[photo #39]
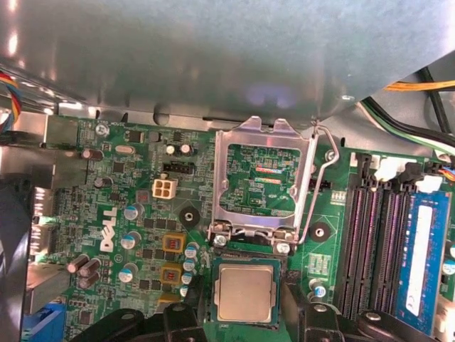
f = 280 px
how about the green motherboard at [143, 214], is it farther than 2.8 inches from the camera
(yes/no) Yes
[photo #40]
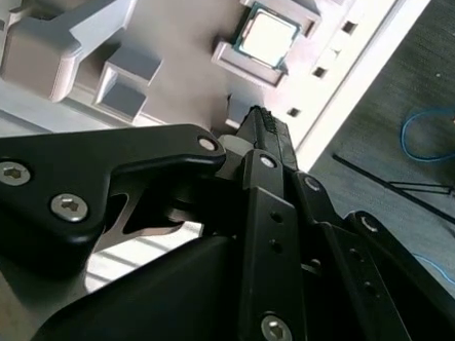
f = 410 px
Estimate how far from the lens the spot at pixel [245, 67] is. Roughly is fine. 12 inches
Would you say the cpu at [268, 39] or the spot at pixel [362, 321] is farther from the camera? The cpu at [268, 39]
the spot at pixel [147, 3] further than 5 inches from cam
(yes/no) Yes
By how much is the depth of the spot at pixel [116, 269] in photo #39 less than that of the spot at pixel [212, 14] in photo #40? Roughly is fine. 5 inches
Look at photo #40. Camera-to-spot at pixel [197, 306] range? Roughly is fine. 3 inches
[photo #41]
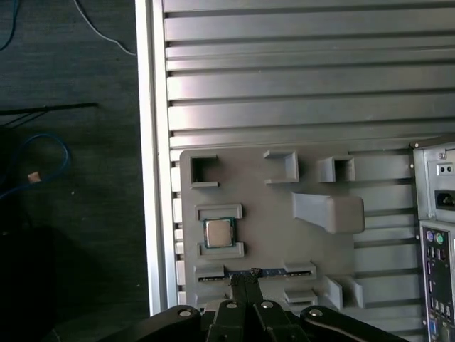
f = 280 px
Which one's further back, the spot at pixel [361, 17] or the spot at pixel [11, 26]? The spot at pixel [11, 26]
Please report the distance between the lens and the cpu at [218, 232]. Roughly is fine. 14 inches
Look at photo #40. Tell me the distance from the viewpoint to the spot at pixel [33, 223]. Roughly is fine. 3 inches
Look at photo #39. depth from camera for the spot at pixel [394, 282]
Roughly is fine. 6 inches
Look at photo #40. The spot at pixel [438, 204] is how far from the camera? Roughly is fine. 55 inches
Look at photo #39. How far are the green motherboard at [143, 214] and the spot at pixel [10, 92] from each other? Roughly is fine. 3 inches
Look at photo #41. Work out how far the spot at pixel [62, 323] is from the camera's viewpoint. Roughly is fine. 46 inches
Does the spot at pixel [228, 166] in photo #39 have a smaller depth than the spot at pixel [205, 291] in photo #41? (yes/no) Yes
